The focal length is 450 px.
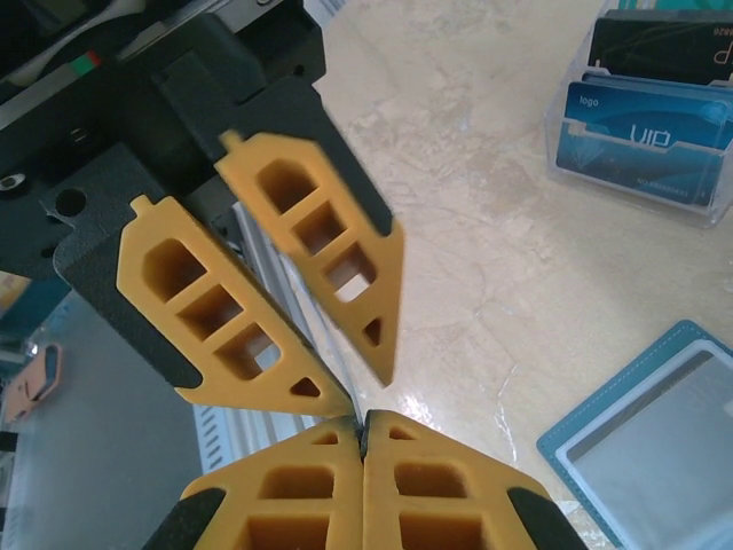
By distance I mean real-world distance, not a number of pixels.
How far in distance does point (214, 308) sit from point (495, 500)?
0.216 ft

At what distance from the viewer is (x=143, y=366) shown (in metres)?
0.542

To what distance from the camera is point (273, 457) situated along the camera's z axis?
72 millimetres

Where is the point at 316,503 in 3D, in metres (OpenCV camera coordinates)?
(-0.006, 0.031, 0.060)

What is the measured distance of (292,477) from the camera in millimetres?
72

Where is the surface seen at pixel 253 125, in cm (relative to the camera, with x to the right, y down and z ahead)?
(-2.3, -3.0, 9.3)

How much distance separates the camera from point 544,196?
312 millimetres

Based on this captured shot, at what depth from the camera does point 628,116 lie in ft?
0.834

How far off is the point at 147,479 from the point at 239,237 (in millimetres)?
266

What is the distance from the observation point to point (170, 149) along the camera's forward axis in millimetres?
108

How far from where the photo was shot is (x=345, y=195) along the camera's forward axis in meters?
0.098

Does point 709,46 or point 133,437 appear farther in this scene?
point 133,437

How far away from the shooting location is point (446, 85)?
1.367ft

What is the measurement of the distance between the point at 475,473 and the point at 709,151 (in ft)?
0.764

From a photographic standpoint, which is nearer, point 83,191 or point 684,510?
point 83,191

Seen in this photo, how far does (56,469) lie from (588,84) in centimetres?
70.5

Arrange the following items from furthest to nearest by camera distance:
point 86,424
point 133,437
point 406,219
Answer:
point 86,424 > point 133,437 > point 406,219

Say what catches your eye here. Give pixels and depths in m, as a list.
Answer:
- black card (660, 46): 0.244 m
- blue card (643, 132): 0.250 m
